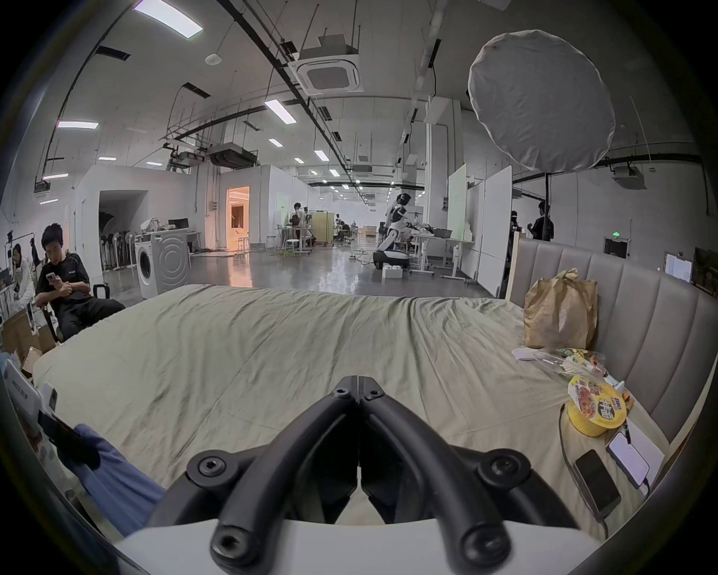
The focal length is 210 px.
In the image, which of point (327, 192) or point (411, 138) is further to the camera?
point (327, 192)

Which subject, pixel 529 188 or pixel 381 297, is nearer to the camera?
pixel 381 297

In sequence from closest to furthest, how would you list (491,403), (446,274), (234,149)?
(491,403) < (446,274) < (234,149)

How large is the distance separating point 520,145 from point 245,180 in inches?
304.39

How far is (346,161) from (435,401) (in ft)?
26.874

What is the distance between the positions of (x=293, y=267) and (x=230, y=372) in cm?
397.5

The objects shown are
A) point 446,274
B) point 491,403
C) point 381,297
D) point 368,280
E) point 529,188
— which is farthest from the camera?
point 529,188

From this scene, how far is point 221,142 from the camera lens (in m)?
4.908

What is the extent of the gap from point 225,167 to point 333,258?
561.3 centimetres

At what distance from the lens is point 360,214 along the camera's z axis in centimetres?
693.5

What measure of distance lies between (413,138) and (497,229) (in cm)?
511.8

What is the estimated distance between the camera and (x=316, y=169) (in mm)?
7038

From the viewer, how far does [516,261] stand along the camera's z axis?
92.3cm

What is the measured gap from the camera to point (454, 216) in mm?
3796

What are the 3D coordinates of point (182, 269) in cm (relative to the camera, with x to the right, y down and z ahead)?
(-223.6, -23.2, 207.1)

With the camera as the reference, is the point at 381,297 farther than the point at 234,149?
No

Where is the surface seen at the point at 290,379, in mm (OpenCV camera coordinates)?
(-154, 203, 430)

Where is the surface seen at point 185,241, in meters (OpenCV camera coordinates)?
(-2.199, -0.582, 2.057)

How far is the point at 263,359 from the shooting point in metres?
0.484

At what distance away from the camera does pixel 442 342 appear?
606 mm

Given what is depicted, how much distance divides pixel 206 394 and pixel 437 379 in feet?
1.682

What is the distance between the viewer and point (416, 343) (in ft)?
2.000

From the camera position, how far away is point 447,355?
54.1 cm
